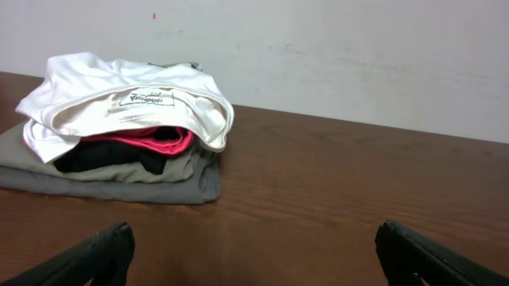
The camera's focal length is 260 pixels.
How far off are the gripper fingertips from the cloth at (98, 96) (m)? Return JSON.
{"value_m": 0.260}
Would moving the gripper 0.3 metres in its pointing direction leave it still before the grey garment at (18, 158)? Return JSON.
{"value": false}
need to line the fingers up with the grey garment at (18, 158), which way, left or right? Return JSON.
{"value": "left"}
